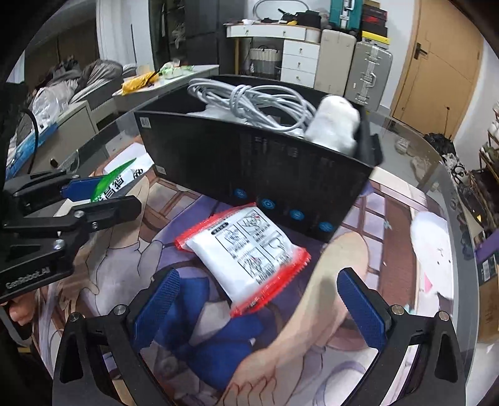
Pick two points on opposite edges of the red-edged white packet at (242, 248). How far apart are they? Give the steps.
True size ≈ 6.0 cm
Edges: (215, 214), (277, 294)
Apparent size = √((277 − 215)² + (294 − 214)²) = 101 px
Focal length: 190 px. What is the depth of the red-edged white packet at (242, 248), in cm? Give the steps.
Depth = focal length × true size / apparent size = 190 × 6.0 / 101 = 11.3 cm
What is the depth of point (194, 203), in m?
0.153
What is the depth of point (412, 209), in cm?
16.5
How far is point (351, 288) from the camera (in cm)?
8.7
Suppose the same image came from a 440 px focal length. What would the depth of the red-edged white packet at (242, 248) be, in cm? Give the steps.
Depth = focal length × true size / apparent size = 440 × 6.0 / 101 = 26.1 cm
